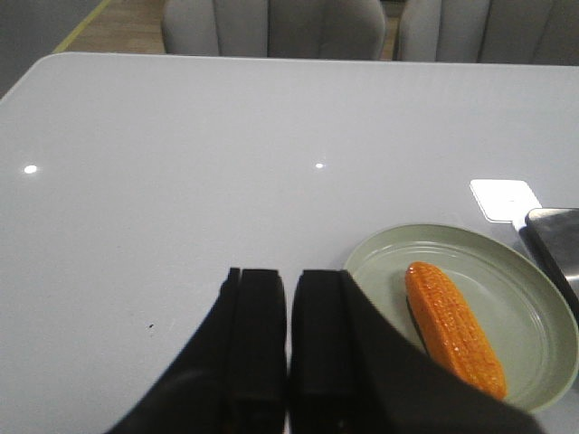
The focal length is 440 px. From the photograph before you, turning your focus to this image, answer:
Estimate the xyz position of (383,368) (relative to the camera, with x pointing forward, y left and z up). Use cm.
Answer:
(7.1, -1.5, -2.7)

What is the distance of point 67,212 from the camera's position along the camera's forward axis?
0.49m

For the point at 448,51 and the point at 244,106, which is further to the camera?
the point at 448,51

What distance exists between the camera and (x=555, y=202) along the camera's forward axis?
0.53 m

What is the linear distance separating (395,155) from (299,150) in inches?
5.09

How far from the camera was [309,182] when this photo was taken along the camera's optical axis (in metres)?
0.55

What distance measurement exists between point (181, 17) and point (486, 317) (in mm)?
816

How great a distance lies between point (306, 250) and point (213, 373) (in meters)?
0.39

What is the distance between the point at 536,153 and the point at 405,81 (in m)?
0.25

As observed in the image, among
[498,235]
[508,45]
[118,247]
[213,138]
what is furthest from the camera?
[508,45]

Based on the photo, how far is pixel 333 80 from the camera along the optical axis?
0.76 m

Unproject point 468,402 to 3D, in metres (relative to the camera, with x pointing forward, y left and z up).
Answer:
(0.064, -0.025, -0.029)

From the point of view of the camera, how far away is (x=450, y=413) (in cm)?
6.1

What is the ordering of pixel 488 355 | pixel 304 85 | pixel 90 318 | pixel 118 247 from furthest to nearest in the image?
1. pixel 304 85
2. pixel 118 247
3. pixel 90 318
4. pixel 488 355

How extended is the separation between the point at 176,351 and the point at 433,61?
963 millimetres

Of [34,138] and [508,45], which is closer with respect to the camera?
[34,138]

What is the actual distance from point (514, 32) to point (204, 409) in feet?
4.02

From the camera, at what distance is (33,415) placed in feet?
1.07

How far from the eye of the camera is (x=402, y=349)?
0.256 feet

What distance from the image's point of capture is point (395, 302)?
404mm

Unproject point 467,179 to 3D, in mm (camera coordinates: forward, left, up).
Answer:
(563, -223, 22)

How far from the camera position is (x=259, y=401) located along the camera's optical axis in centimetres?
7.0

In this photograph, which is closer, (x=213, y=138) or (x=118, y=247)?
(x=118, y=247)
